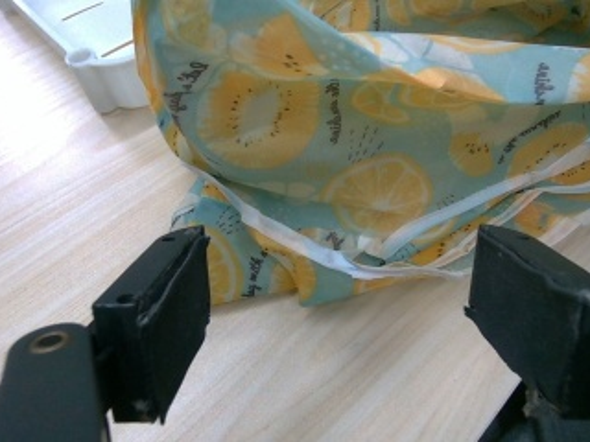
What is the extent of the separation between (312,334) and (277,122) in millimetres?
90

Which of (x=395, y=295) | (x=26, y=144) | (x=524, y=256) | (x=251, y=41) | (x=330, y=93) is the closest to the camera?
(x=524, y=256)

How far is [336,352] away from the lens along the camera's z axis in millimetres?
168

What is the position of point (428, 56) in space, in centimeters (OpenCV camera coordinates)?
(3.9, -4.8, 11.3)

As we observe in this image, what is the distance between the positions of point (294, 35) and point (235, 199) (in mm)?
87

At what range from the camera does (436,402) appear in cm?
15.6

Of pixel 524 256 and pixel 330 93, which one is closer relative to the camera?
pixel 524 256

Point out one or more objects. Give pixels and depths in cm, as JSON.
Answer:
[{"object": "fruit-print cloth bag", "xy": [380, 118], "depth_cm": 15.8}]

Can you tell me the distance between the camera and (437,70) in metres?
0.108

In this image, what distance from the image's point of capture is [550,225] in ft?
0.636

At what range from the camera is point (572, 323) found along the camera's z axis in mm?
65

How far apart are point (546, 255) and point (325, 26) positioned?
0.239 feet

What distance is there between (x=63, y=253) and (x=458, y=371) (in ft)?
0.627

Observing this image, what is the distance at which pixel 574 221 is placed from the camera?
0.636 feet

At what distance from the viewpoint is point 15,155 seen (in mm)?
238

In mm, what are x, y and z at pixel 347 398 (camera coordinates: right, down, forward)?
(21, 71, 158)

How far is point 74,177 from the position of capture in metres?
0.227

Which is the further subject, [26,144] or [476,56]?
[26,144]
